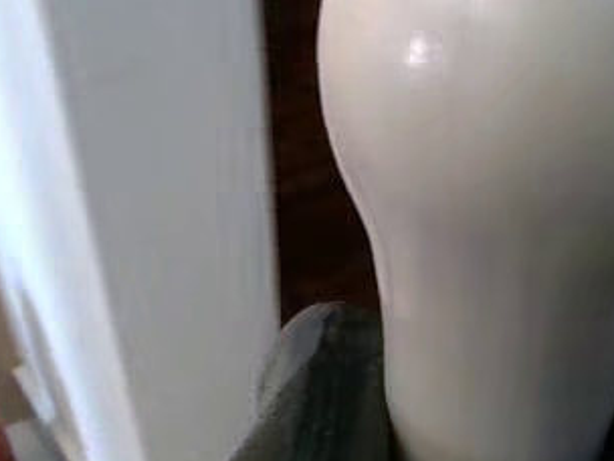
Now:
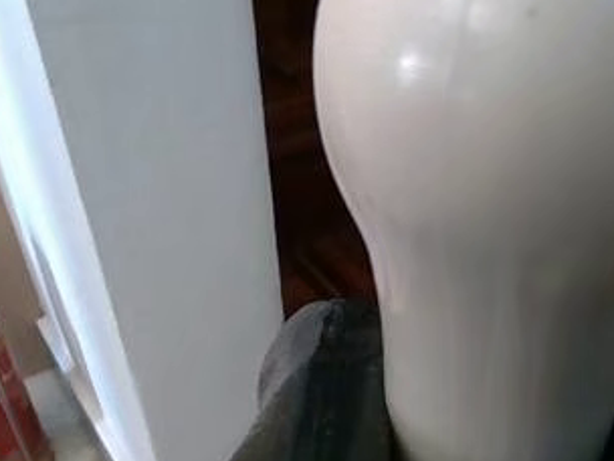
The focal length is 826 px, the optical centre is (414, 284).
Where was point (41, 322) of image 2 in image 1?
[18, 372]
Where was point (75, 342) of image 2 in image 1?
[60, 388]
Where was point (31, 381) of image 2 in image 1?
[11, 431]
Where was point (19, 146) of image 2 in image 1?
[16, 199]
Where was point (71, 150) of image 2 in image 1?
[87, 205]
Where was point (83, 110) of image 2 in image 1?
[100, 166]
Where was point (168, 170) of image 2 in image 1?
[177, 222]
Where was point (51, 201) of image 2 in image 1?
[52, 253]
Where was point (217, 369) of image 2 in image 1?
[215, 414]
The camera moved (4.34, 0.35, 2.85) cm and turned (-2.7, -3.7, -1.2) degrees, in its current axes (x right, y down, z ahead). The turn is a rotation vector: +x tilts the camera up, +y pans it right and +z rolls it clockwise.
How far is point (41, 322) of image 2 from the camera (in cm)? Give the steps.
Same point in image 1: (18, 372)
Lens distortion: small
Corrected for the turn = (18, 372) rotated by (2.7, 3.7, 1.2) degrees = (82, 323)
Parallax in x = 82 - 41 = 41 px
Pixels from centre = 82 - 414 = -332 px
Depth = (focal length * move right - pixels from centre * move ahead) / parallax = (826 * 4.34 - (-332) * 2.85) / 41 = (3584.84 - (-946.2)) / 41 = 4531.04 / 41 = 110.5 cm
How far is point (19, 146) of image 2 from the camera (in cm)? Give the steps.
Same point in image 1: (16, 199)
Lens distortion: small
Corrected for the turn = (16, 199) rotated by (2.7, 3.7, 1.2) degrees = (80, 155)
Parallax in x = 80 - 19 = 61 px
Pixels from centre = 80 - 414 = -334 px
Depth = (focal length * move right - pixels from centre * move ahead) / parallax = (826 * 4.34 - (-334) * 2.85) / 61 = (3584.84 - (-951.9)) / 61 = 4536.74 / 61 = 74.4 cm
